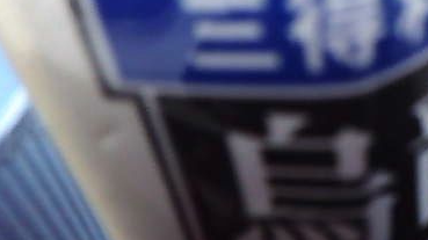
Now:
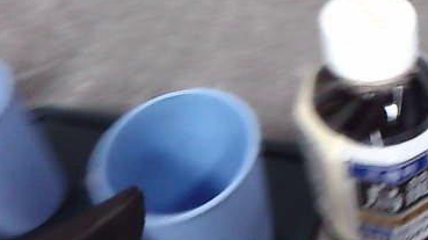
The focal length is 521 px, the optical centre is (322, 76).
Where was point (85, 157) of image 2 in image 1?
out of view
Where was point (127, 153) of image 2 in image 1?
out of view
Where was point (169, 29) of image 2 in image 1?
hidden
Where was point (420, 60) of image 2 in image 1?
out of view
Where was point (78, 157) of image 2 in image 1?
out of view
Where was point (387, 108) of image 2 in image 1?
out of view
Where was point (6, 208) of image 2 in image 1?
out of view
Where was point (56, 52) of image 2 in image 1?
out of view
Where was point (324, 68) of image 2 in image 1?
out of view
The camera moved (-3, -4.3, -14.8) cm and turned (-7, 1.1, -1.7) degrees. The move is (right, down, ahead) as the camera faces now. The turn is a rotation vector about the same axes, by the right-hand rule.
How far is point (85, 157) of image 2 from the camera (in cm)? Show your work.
Match in image 1: out of view, so can't triangulate
Depth ≈ 40.3 cm
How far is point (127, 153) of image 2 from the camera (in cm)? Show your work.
Match in image 1: out of view, so can't triangulate
Depth ≈ 28.5 cm
